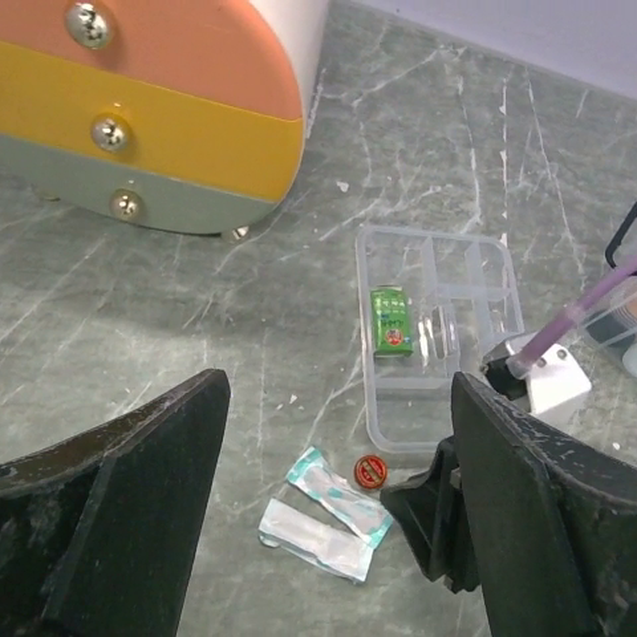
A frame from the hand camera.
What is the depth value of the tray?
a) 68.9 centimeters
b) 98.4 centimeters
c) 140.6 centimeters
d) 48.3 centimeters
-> d)
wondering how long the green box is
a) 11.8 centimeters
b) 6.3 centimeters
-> b)
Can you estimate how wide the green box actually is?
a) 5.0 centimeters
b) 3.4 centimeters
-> b)
